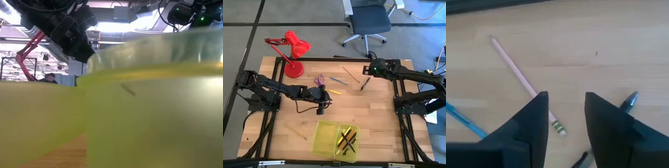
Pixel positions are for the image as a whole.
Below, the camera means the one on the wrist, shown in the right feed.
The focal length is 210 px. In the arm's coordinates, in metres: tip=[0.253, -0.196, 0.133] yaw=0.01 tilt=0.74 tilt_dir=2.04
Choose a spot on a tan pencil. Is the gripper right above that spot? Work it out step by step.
Tan pencil: at (526, 83)
Where the gripper would land: (605, 117)
Gap right in the picture ~ -0.103 m
Gap up in the picture ~ 0.049 m
Picture right, in the arm's axes = (cos(yaw), sin(yaw)) = (cos(0.01), sin(0.01)) = (1.000, 0.010)
Picture up, in the arm's axes = (-sin(yaw), cos(yaw)) = (-0.010, 1.000)
Move = gap right * picture right + gap up * picture up = -0.103 * (1.000, 0.010) + 0.049 * (-0.010, 1.000) = (-0.103, 0.048) m
New position = tip + move = (0.253, -0.196) + (-0.103, 0.048) = (0.150, -0.148) m
Length of the move = sqrt((-0.103)**2 + 0.048**2) = 0.114 m
Lined up (within 0.02 m)? 0.114 >= 0.02, so no
